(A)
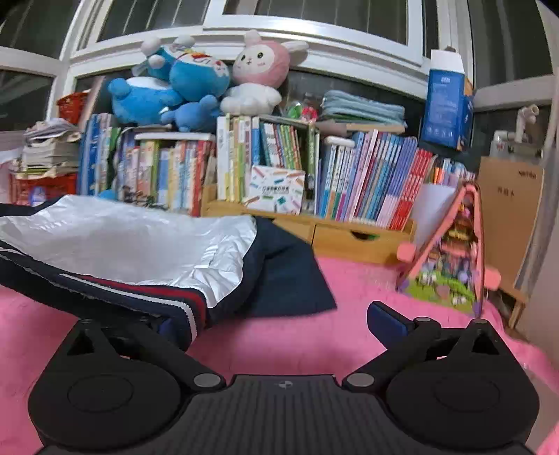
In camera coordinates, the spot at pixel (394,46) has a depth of 55.4 centimeters.
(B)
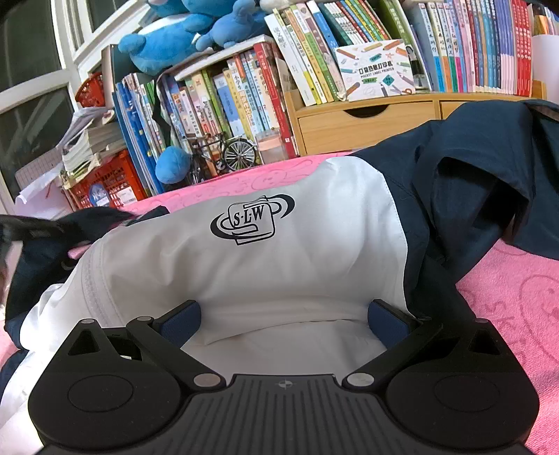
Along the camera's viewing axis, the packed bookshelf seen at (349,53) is 31.1 centimeters out.
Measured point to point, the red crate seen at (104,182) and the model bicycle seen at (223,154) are 32.7 centimeters apart.
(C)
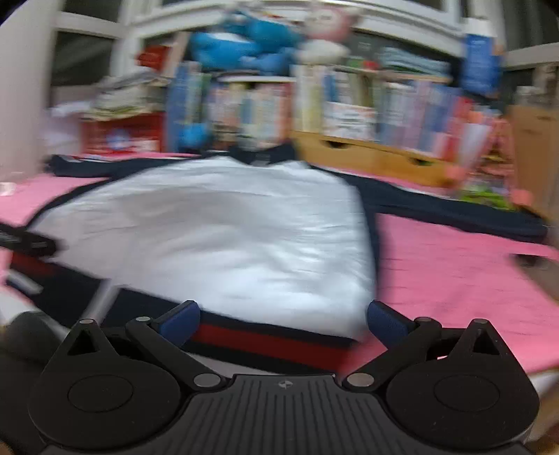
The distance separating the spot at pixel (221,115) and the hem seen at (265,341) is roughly 67.5 centimeters.
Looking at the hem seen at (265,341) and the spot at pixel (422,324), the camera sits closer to the spot at pixel (422,324).
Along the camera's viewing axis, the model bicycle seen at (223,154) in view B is 48.2 centimeters out.
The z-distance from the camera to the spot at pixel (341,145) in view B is 39.2 centimeters.
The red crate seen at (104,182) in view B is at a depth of 52.4 centimeters.
